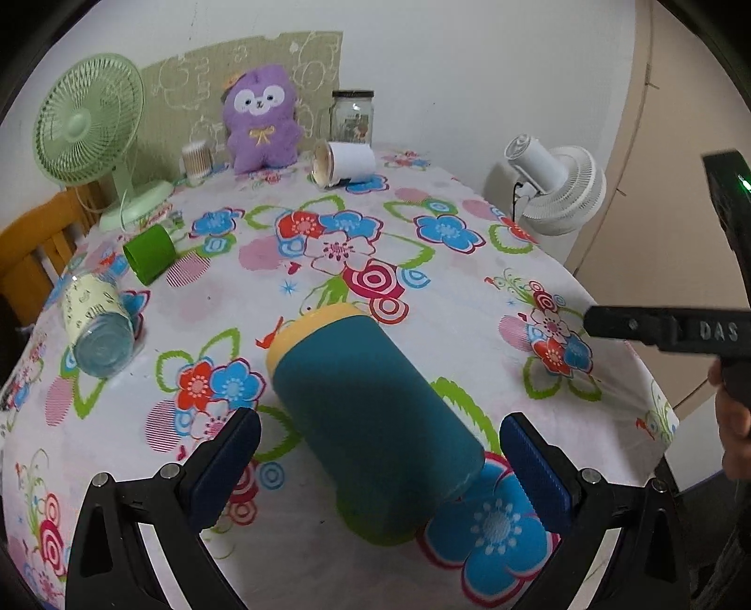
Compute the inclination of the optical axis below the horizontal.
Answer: 45 deg
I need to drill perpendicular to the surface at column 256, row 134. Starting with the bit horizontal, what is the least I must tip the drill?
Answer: 16 deg
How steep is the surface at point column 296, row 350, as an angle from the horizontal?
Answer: 25 deg
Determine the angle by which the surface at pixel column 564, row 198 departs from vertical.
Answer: 26 deg
